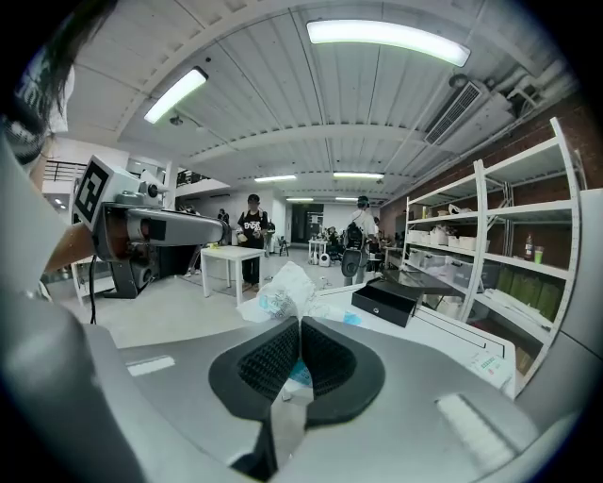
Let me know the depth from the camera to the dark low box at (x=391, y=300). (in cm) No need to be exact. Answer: 55
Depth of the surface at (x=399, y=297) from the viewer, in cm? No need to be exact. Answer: 51
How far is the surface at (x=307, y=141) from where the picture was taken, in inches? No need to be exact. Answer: 100
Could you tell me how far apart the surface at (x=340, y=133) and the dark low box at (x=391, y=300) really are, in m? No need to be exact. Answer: 2.61
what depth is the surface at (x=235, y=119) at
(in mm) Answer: 1830
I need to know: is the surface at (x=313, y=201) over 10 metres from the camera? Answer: No.
